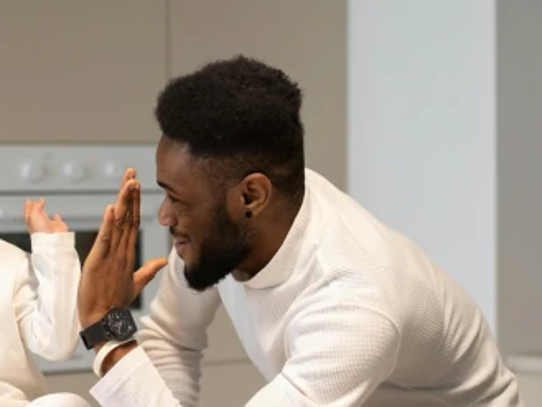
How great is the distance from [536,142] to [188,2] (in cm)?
91

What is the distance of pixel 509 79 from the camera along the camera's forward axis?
12.4ft

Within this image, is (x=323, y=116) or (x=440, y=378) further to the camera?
(x=323, y=116)

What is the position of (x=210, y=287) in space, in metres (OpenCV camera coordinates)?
(-0.09, 0.12, 2.28)

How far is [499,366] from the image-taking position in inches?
94.2

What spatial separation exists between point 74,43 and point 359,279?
1791 millimetres

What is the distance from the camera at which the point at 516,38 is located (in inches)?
149

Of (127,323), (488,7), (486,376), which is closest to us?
(127,323)

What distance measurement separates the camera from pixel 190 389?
7.85 ft

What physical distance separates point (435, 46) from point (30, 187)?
108 centimetres

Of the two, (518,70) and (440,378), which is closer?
(440,378)

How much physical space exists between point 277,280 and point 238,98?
0.25 m

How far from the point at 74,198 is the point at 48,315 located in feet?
5.33

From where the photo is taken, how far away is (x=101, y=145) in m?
3.70

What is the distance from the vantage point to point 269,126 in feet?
6.86

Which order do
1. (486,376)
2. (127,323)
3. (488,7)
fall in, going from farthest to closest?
(488,7) > (486,376) > (127,323)

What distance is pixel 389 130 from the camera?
4.03 metres

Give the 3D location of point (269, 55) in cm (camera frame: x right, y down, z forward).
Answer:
(0, -37, 397)

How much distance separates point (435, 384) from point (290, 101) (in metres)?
0.48

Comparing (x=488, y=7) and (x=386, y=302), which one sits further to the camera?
(x=488, y=7)

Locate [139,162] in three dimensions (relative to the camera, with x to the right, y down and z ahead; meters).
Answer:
(-0.32, -0.10, 3.76)

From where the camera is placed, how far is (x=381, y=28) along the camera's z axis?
4055 millimetres

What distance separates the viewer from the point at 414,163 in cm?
397
